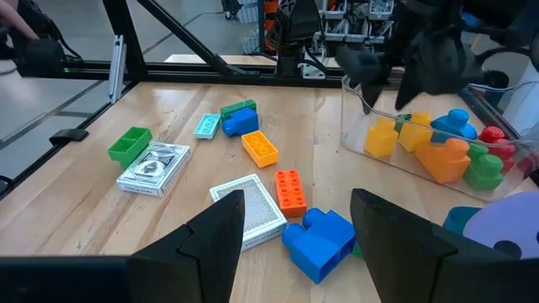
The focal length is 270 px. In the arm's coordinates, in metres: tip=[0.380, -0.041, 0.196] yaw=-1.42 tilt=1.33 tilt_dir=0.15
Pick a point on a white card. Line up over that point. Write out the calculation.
White card: at (252, 206)
Going straight down, the gripper lands: below the image
Error right in the image ≈ -0.034 m
Error up in the image ≈ 0.154 m
Image right, in the arm's axes = (cos(yaw), sin(yaw)) = (cos(-1.42), sin(-1.42)) = (0.150, -0.989)
Image up, in the arm's axes = (-sin(yaw), cos(yaw)) = (0.989, 0.150)
Move = error right × image right + error up × image up = -0.034 × (0.150, -0.989) + 0.154 × (0.989, 0.150) = (0.147, 0.057) m
Goal = tip + move = (0.380, -0.041) + (0.147, 0.057) = (0.527, 0.016) m
Length of the move = √(0.147² + 0.057²) = 0.158 m
Already lined up (within 0.02 m)? 0.158 ≥ 0.02, so no
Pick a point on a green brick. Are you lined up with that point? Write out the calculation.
Green brick: at (129, 144)
Going straight down, the gripper lands: below the image
Error right in the image ≈ -0.225 m
Error up in the image ≈ 0.263 m
Image right, in the arm's axes = (cos(yaw), sin(yaw)) = (cos(-1.42), sin(-1.42)) = (0.150, -0.989)
Image up, in the arm's axes = (-sin(yaw), cos(yaw)) = (0.989, 0.150)
Move = error right × image right + error up × image up = -0.225 × (0.150, -0.989) + 0.263 × (0.989, 0.150) = (0.226, 0.262) m
Goal = tip + move = (0.380, -0.041) + (0.226, 0.262) = (0.606, 0.221) m
Length of the move = √(0.226² + 0.262²) = 0.346 m
Lined up (within 0.02 m)? 0.346 ≥ 0.02, so no
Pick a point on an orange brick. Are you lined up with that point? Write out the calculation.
Orange brick: at (258, 147)
Going straight down, the gripper lands: below the image
Error right in the image ≈ -0.030 m
Error up in the image ≈ 0.263 m
Image right, in the arm's axes = (cos(yaw), sin(yaw)) = (cos(-1.42), sin(-1.42)) = (0.150, -0.989)
Image up, in the arm's axes = (-sin(yaw), cos(yaw)) = (0.989, 0.150)
Move = error right × image right + error up × image up = -0.030 × (0.150, -0.989) + 0.263 × (0.989, 0.150) = (0.256, 0.069) m
Goal = tip + move = (0.380, -0.041) + (0.256, 0.069) = (0.636, 0.028) m
Length of the move = √(0.256² + 0.069²) = 0.265 m
Lined up (within 0.02 m)? 0.265 ≥ 0.02, so no
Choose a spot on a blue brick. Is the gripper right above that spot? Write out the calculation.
Blue brick: at (320, 240)
Going straight down, the gripper lands: below the image
Error right in the image ≈ 0.038 m
Error up in the image ≈ 0.097 m
Image right, in the arm's axes = (cos(yaw), sin(yaw)) = (cos(-1.42), sin(-1.42)) = (0.150, -0.989)
Image up, in the arm's axes = (-sin(yaw), cos(yaw)) = (0.989, 0.150)
Move = error right × image right + error up × image up = 0.038 × (0.150, -0.989) + 0.097 × (0.989, 0.150) = (0.102, -0.023) m
Goal = tip + move = (0.380, -0.041) + (0.102, -0.023) = (0.482, -0.064) m
Length of the move = √(0.102² + (-0.023)²) = 0.105 m
Lined up (within 0.02 m)? 0.105 ≥ 0.02, so no
